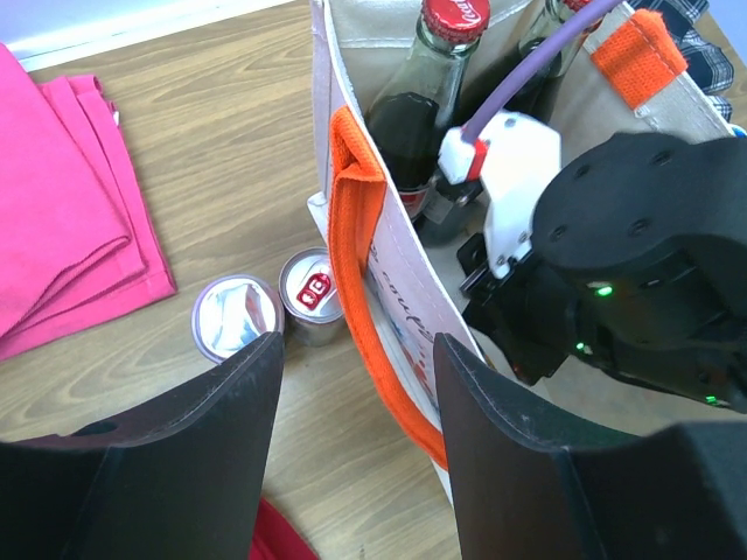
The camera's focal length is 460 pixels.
[request] How far ahead of the fingertips, along the approach axis, is the orange strap at <639, 58>?
(A) 223mm
(B) 156mm
[reply] B
[request] What's the distance to the silver beverage can at <237, 308> from the camera position?
(A) 181mm
(B) 271mm
(C) 406mm
[reply] B
[request] Is the gripper going to be short of the cola bottle at <411, 113> even after moving 250mm in the direction it points?
(A) No
(B) Yes
[reply] A
[request] The silver beverage can at <237, 308>: left or right of the hand?
(A) right
(B) left
[reply] B
[request] Is the tool tip left of the orange strap at <639, 58>?
(A) Yes
(B) No
[reply] A
[request] Give the horizontal offset in the image from the fingertips to the cola bottle at <411, 113>.
(A) right by 25mm
(B) left by 25mm
[reply] A
